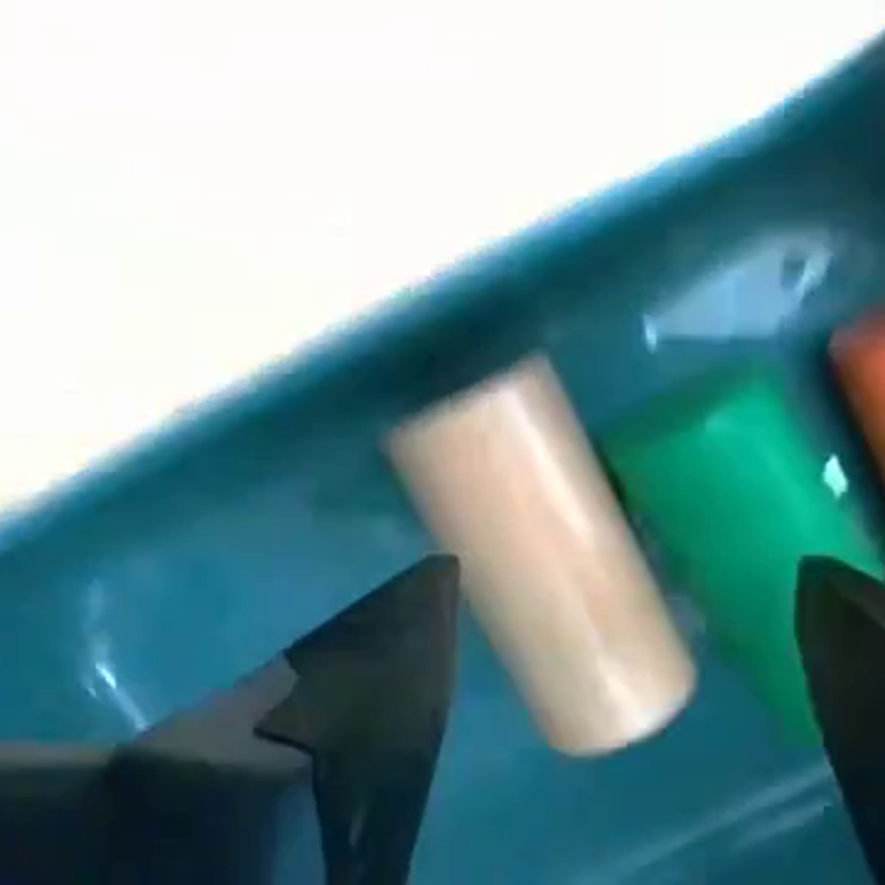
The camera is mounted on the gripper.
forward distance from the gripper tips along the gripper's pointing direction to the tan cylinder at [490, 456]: 2.0 centimetres.
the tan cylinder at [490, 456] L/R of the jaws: Left.
